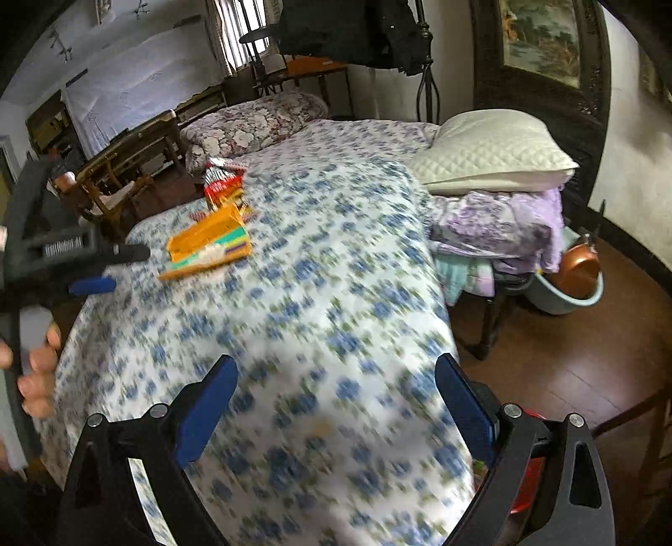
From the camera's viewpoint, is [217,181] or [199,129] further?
[199,129]

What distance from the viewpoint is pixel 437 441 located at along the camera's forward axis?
116 millimetres

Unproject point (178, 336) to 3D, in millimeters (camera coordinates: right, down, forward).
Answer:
(-139, 44, 195)

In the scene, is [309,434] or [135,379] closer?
[309,434]

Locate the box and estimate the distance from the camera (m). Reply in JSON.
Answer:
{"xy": [208, 246], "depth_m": 0.255}

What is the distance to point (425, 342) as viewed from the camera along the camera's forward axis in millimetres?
156

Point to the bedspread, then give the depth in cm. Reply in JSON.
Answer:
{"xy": [336, 273], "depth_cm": 20.8}

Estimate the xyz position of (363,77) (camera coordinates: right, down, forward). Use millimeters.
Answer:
(159, -1255, 1173)

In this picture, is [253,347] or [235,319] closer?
[253,347]

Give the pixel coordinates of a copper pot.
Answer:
[576, 277]

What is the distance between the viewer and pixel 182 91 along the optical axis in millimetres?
2003

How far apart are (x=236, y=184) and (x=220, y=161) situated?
3.9 cm

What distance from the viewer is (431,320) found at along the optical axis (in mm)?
166

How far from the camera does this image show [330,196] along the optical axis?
293mm

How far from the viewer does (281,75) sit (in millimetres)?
1369

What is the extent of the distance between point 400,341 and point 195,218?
1.103ft

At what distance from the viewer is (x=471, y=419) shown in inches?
2.83

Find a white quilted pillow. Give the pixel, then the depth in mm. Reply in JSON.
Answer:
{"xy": [492, 151], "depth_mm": 357}

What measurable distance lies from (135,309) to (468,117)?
0.978m

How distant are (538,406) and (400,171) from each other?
680 mm

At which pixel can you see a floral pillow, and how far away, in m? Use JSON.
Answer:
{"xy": [252, 122], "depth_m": 1.076}

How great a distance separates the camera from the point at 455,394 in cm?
8.7
